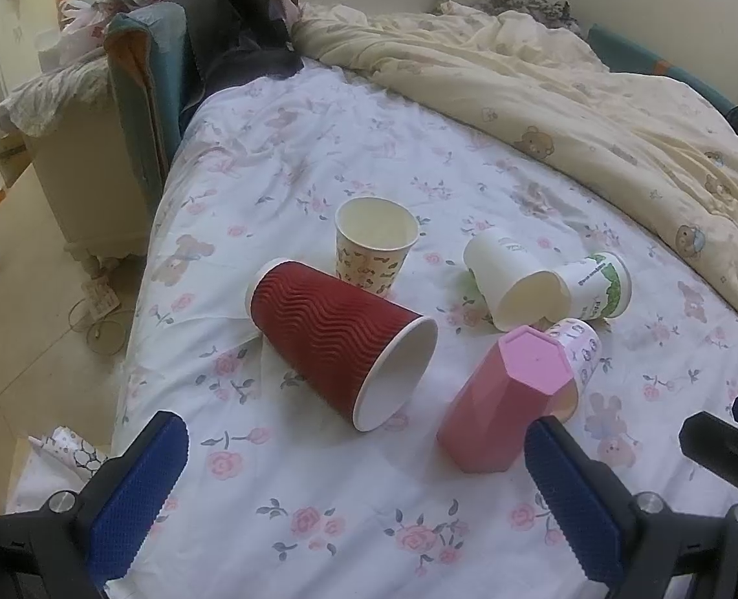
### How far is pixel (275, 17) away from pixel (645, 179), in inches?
41.8

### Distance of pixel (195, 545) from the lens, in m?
0.177

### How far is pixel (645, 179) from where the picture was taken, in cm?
47.5

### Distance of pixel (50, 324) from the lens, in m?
0.823

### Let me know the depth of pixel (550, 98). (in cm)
59.8

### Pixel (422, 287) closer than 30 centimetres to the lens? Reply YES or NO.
NO

